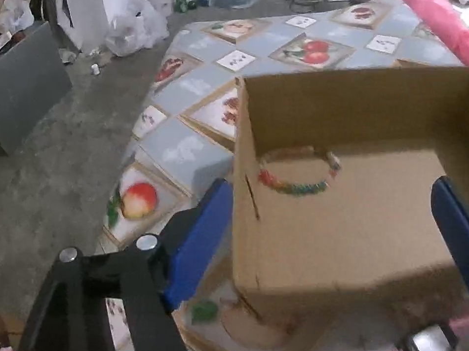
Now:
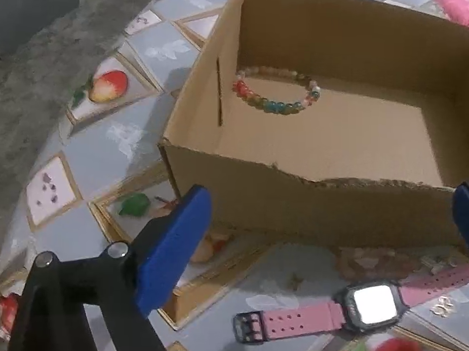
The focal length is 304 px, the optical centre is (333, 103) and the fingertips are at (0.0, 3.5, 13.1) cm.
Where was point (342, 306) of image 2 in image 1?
out of view
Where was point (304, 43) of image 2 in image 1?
[313, 121]
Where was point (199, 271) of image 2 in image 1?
out of view
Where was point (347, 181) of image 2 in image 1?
[393, 279]
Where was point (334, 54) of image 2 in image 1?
[344, 123]
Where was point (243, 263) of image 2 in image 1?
[314, 338]
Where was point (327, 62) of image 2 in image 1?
[339, 130]
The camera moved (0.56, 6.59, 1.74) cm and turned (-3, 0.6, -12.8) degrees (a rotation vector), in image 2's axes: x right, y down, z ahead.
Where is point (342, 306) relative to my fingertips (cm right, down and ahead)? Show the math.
Same point in image 1: out of view, so can't triangulate
Depth ≈ 18.5 cm
Right of the camera ≈ 0.7 cm
Down from the camera ≈ 14.8 cm
Offset = (right, down, depth) − fingertips = (0.7, 14.8, 18.5) − (0.0, 3.5, 13.1) = (0.7, 11.3, 5.4) cm
Is that point where the fingertips would close? no
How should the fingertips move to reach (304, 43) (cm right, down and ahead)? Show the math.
Same point in image 1: (313, 121)
Lens distortion: small
Without the rotation = (313, 121) rotated by (3, -0.6, 12.8) degrees = (308, 100)
Shift in y = 100 − 43 = 57 px
Pixels from centre = 100 − 103 = -3 px
Depth = (focal length × move down − pixels from centre × move ahead) ÷ shift = (304 × 6.59 − (-3) × 1.74) ÷ 57 = (2003.36 − (-5.22)) ÷ 57 = 2008.58 ÷ 57 = 35.2 cm
Right of the camera = (x − centre x) × depth ÷ focal length = (304 − 333) × 35.2 ÷ 304 = -3.4 cm
Down from the camera = (y − centre y) × depth ÷ focal length = (43 − 103) × 35.2 ÷ 304 = -6.9 cm
Offset = (right, down, depth) − fingertips = (-3.4, -6.9, 35.2) − (0.0, 3.5, 13.1) = (-3.4, -10.4, 22.1) cm
Is that point where the fingertips would close? no
